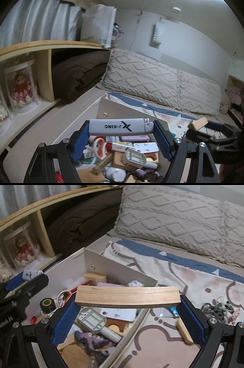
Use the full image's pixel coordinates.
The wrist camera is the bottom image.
What would you say the width of the flat wood block at x=128, y=297 is?

0.019 metres

Tell me the distance between the camera and the full white box at x=120, y=266.
A: 0.314 metres
B: 0.683 metres
C: 0.144 metres

A

Figure out whether the printed sheet at x=195, y=284 or the flat wood block at x=128, y=297 is nearer the camera.
A: the printed sheet
B: the flat wood block

B

